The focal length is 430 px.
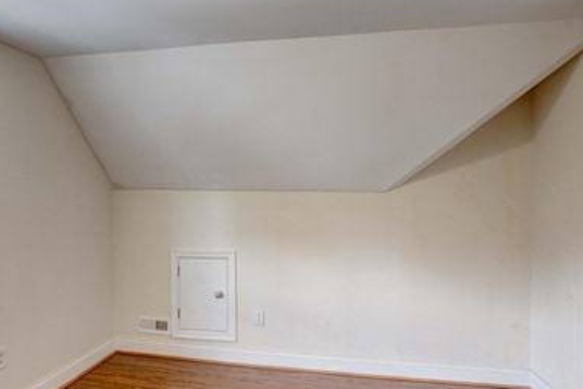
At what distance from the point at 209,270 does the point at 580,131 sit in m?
2.51

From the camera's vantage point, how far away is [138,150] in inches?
122

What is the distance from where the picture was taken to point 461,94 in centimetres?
262

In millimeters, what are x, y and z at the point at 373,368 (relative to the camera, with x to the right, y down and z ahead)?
(579, 1282, 3212)

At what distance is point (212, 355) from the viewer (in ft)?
11.0

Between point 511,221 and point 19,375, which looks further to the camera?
point 511,221

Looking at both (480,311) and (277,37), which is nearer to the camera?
(277,37)

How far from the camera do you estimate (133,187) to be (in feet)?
11.3

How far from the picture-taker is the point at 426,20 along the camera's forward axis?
2314 mm

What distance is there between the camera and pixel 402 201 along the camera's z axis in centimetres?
327

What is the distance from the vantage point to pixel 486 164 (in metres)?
3.19

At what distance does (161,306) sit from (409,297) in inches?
75.9

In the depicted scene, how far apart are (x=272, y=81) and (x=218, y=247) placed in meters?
1.44

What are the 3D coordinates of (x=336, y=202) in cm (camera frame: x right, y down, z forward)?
(31, 7, 332)

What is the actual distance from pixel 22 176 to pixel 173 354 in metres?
1.85

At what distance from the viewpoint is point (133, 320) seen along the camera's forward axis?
3.44 meters

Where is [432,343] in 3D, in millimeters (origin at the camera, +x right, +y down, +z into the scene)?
(979, 1074, 3201)

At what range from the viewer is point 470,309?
10.4ft

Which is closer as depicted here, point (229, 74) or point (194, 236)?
point (229, 74)

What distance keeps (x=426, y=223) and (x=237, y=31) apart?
1881 mm

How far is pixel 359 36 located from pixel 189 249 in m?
2.01
